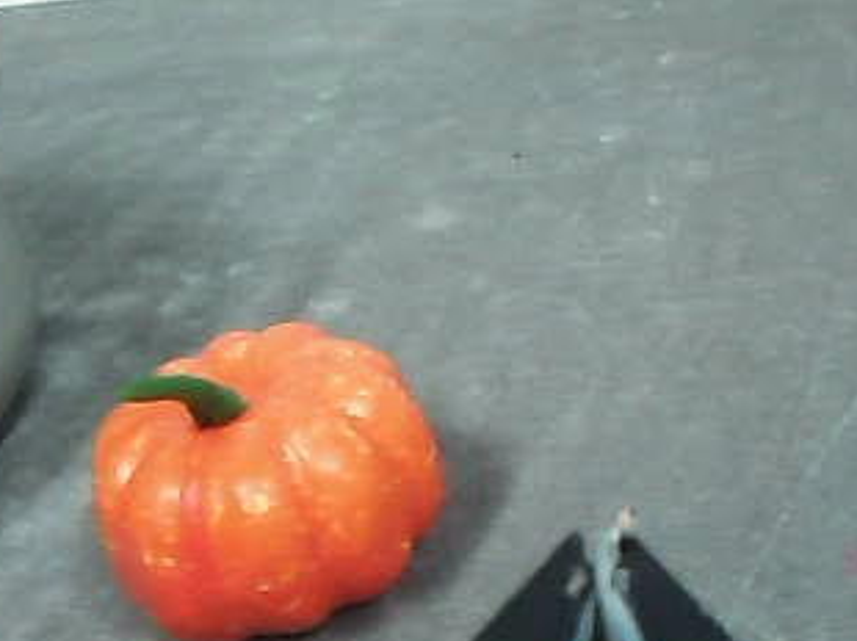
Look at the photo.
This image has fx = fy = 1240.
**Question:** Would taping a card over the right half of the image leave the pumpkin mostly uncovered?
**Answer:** Yes.

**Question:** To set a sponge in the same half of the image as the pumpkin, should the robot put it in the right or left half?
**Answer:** Left.

